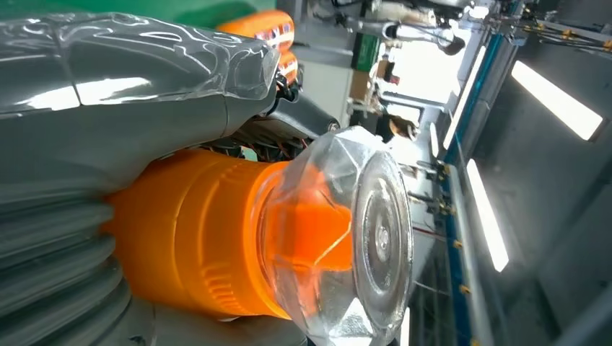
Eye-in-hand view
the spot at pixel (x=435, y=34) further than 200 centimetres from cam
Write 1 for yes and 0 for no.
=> 0
